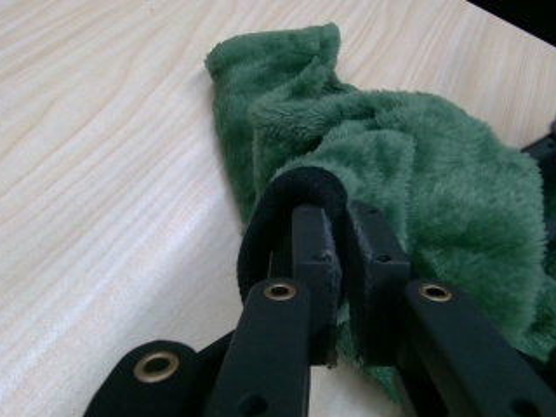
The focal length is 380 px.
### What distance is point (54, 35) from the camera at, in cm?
22.0 cm.

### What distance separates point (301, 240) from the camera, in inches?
3.3 in.

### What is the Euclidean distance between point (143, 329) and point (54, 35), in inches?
7.0 in.

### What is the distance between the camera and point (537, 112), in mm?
268 mm.

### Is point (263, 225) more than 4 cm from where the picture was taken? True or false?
True.

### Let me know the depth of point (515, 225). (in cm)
11.2 cm.

